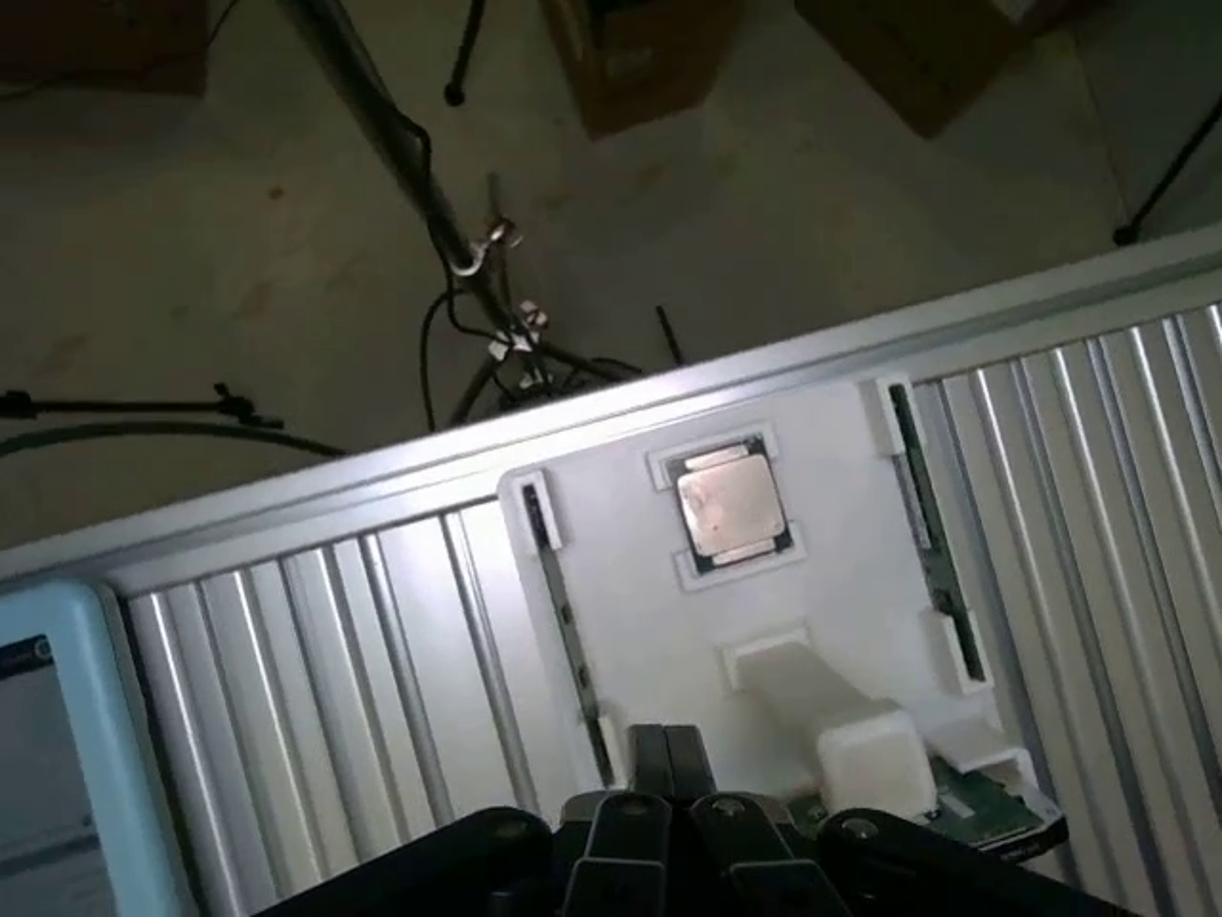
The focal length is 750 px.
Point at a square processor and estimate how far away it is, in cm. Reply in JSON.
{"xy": [732, 507], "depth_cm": 33.6}
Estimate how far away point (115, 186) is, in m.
1.214
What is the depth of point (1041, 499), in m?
0.360
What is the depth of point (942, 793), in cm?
30.8
